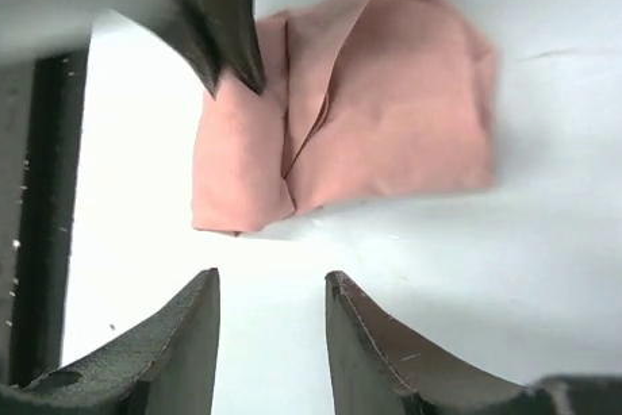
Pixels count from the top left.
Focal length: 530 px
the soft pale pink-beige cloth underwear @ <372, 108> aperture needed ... 85 millimeters
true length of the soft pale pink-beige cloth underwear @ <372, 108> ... 123 millimeters
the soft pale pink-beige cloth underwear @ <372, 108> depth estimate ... 211 millimeters
